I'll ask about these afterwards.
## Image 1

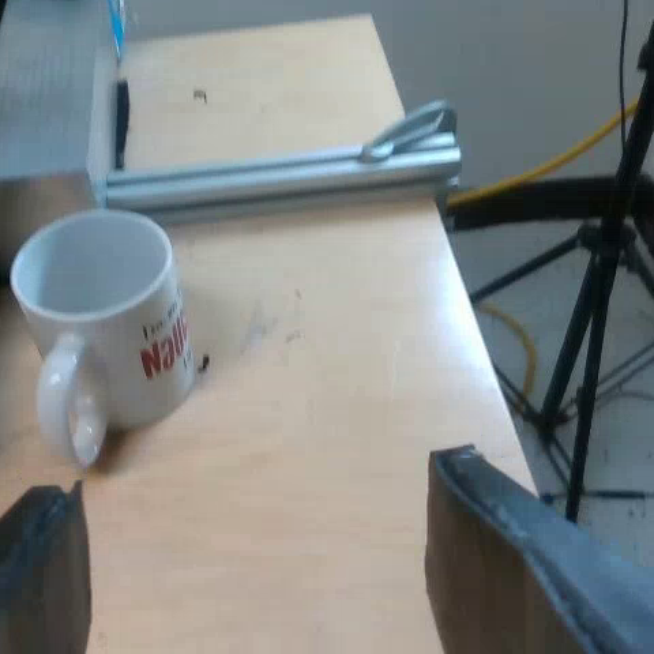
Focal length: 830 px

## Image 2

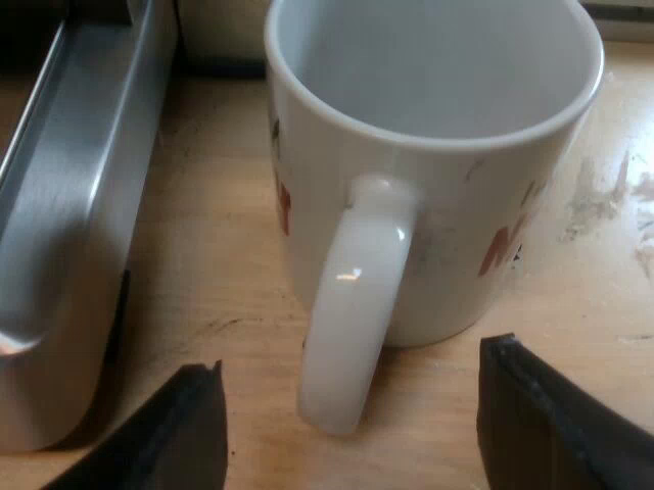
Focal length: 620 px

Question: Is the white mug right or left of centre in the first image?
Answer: left

